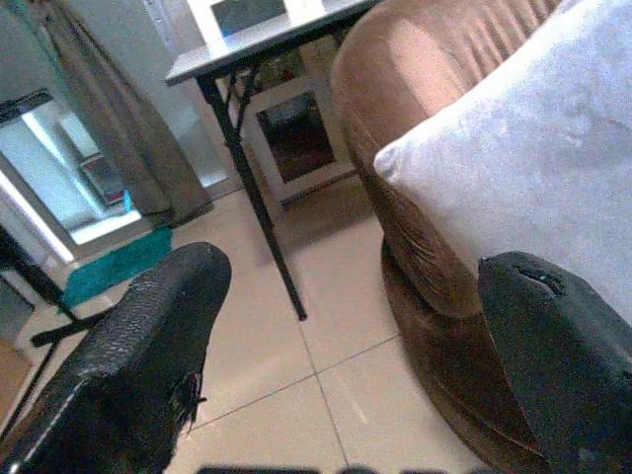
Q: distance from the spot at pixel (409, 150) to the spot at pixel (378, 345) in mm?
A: 797 mm
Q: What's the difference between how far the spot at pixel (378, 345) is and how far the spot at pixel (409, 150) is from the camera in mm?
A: 715 mm
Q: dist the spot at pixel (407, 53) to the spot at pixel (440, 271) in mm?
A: 316 mm
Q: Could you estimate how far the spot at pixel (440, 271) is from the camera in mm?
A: 479 mm
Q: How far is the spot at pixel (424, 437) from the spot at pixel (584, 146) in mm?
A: 729 mm
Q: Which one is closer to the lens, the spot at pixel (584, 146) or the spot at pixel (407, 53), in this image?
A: The spot at pixel (584, 146)
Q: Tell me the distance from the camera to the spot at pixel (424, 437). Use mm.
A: 802 mm
